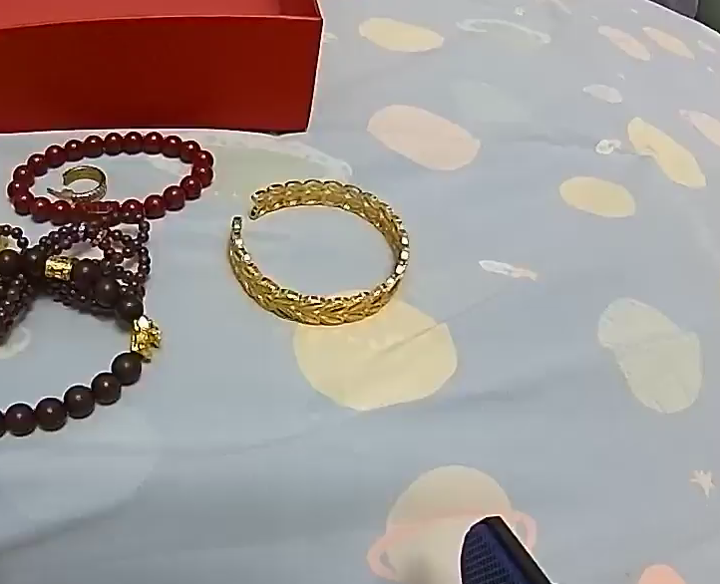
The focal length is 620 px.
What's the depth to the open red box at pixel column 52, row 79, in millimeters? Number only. 199
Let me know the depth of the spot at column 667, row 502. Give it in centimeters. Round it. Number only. 16
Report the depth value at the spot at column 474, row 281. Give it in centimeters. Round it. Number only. 20
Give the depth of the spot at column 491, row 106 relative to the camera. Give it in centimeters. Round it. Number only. 29
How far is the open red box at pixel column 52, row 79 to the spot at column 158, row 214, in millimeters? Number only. 71
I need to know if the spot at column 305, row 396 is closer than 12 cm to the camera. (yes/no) No
